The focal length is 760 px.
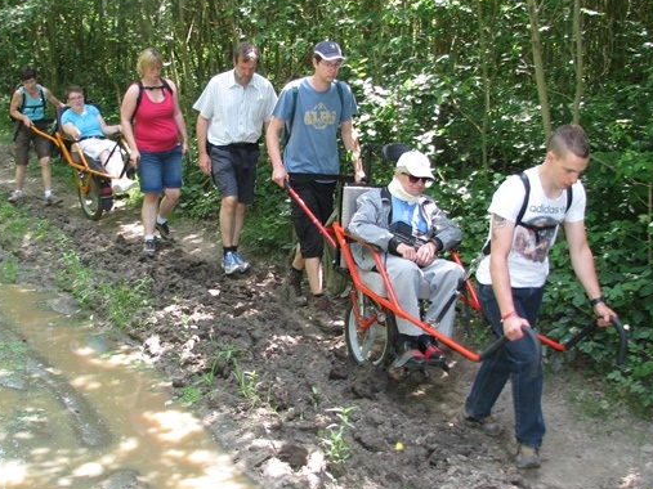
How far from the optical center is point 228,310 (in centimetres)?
641

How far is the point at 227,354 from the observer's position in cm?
542

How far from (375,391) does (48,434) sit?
208cm

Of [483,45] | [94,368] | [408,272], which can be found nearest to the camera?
[408,272]

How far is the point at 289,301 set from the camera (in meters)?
6.62

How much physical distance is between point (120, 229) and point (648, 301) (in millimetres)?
6125

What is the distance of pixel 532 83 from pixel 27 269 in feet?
18.3

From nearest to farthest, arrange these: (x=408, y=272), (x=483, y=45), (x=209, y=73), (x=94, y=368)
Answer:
1. (x=408, y=272)
2. (x=94, y=368)
3. (x=483, y=45)
4. (x=209, y=73)

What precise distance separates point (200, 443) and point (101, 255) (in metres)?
3.86

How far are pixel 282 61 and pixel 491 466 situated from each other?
244 inches

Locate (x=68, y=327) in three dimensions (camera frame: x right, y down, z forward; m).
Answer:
(-2.17, 0.70, 6.28)

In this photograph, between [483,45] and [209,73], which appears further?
[209,73]

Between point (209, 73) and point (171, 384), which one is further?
point (209, 73)

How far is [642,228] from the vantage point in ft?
17.1

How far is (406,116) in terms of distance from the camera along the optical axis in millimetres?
6623

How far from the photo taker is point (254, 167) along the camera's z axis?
7048 millimetres

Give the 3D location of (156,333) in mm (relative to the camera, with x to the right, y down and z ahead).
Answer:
(-1360, 716, 6003)

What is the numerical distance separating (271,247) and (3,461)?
157 inches

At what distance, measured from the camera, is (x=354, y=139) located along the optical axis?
241 inches

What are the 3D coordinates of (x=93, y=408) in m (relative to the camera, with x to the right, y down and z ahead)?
(-1.54, 1.09, 4.95)

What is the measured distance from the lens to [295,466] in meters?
4.21

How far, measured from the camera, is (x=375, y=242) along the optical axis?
4.73 m

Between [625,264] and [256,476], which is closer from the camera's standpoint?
[256,476]
